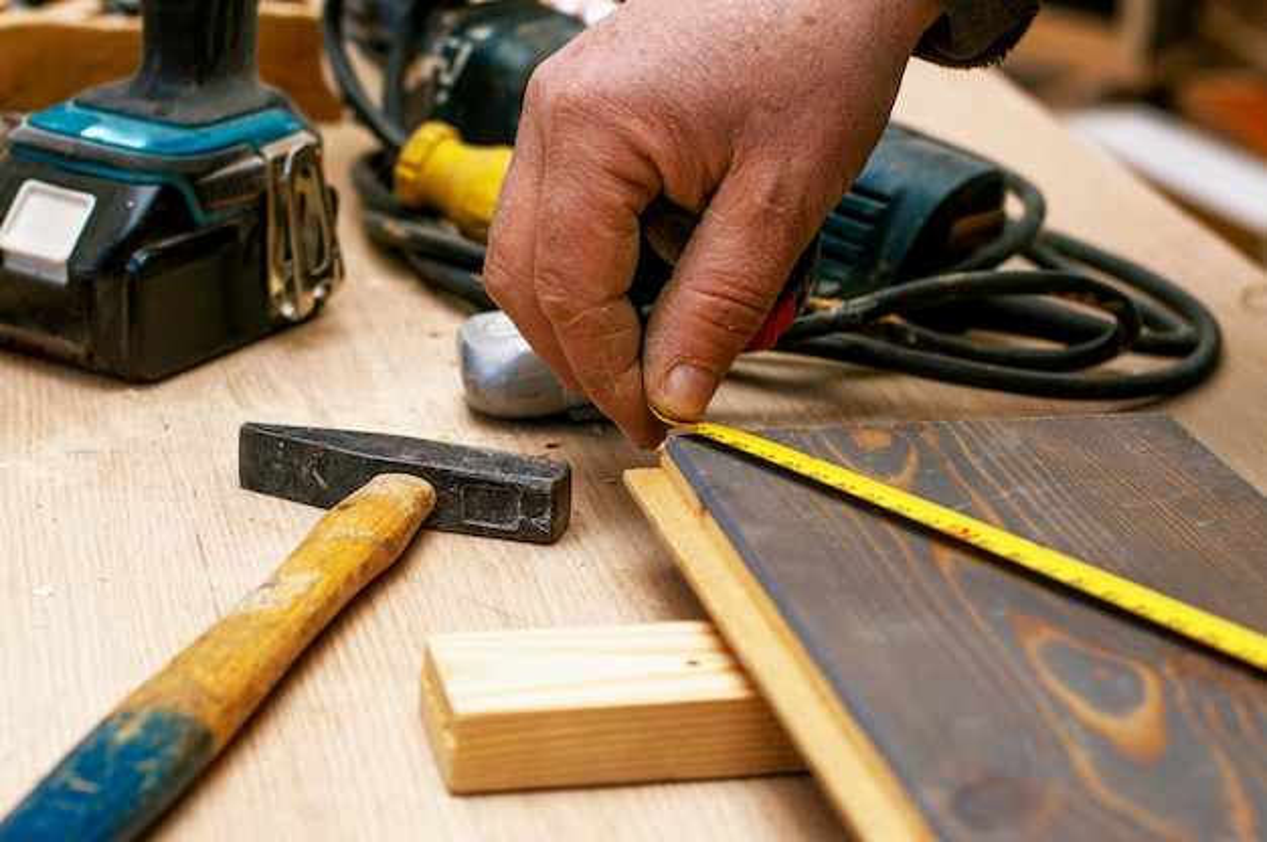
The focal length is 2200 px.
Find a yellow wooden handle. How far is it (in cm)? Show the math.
Pixel: (288, 608)
Opposite edges: (118, 709), (426, 482)
Size in pixels = √((426 - 118)² + (709 - 482)²) = 383 px
Actual size ≈ 11.0 cm
Distance = focal length · actual size / size in pixels = 2200 · 11.0 / 383 = 63.2 cm
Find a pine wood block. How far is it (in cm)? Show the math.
Pixel: (594, 707)
Opposite edges: (424, 703), (772, 715)
Size in pixels = √((772 - 424)² + (715 - 703)²) = 348 px
Actual size ≈ 9.5 cm
Distance = focal length · actual size / size in pixels = 2200 · 9.5 / 348 = 60.1 cm
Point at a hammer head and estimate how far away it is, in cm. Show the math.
Pixel: (442, 464)
Opposite edges: (239, 448), (567, 504)
Size in pixels = √((567 - 239)² + (504 - 448)²) = 333 px
Actual size ≈ 10.8 cm
Distance = focal length · actual size / size in pixels = 2200 · 10.8 / 333 = 71.4 cm
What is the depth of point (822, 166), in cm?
67.4
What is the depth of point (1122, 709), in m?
0.574
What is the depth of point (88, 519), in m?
0.711
